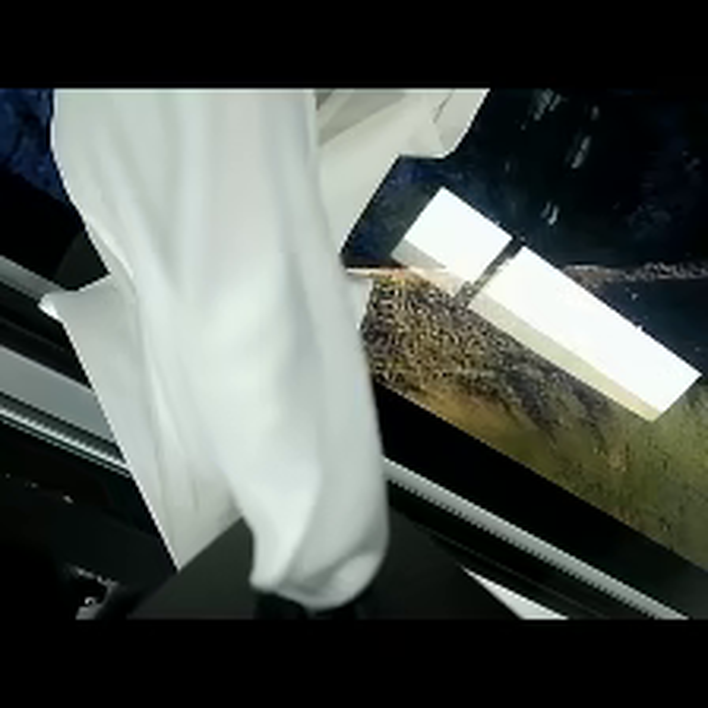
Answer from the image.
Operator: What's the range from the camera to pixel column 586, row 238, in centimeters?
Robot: Depth: 39.8 centimeters.
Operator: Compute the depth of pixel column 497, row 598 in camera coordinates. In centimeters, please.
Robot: About 12.9 centimeters from the camera.
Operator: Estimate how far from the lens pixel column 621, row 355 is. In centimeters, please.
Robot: Estimated at 44.7 centimeters.
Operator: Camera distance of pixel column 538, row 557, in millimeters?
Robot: Roughly 543 millimeters from the viewpoint.
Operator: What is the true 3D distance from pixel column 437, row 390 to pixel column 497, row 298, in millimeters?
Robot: approx 67 millimeters
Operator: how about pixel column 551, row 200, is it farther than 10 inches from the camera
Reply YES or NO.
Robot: YES
